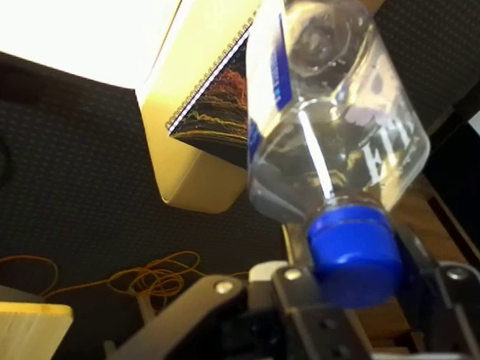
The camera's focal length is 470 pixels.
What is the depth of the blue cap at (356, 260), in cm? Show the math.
Physical span ≈ 3.4 cm
Endpoints: (342, 206), (368, 306)
Span in pixels = √((368 − 342)² + (306 − 206)²) = 103 px
Distance = focal length × physical span / span in pixels = 470 × 3.4 / 103 = 15.5 cm
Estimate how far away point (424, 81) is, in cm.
164.7
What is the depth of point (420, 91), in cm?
168.3
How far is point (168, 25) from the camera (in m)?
0.716
